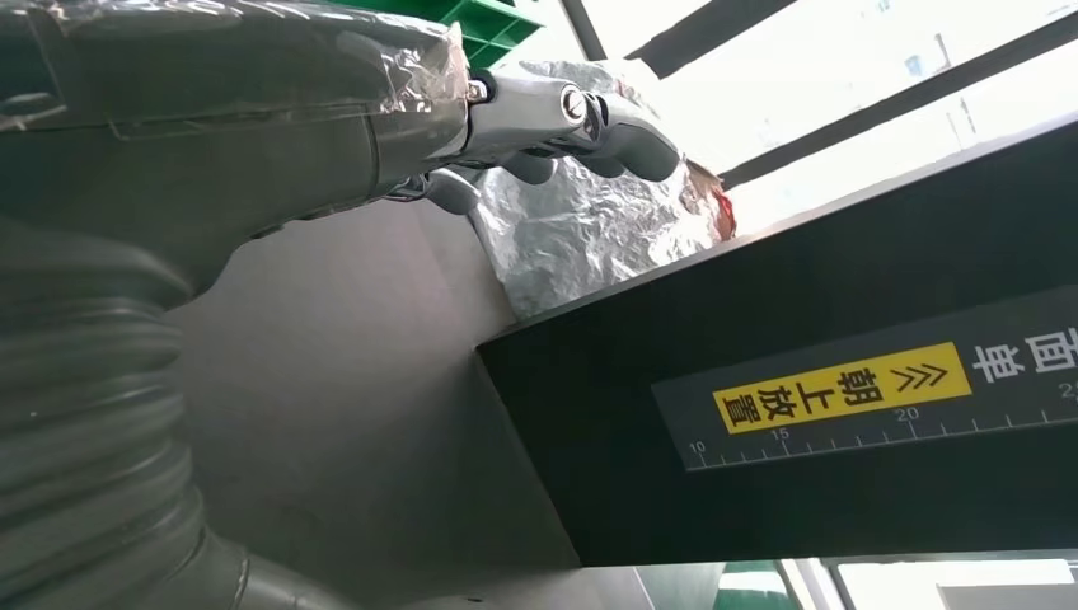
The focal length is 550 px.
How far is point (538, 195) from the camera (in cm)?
38.9
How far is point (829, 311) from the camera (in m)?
0.217
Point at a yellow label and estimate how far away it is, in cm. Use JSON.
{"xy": [918, 375], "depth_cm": 20.7}
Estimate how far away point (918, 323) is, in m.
0.202
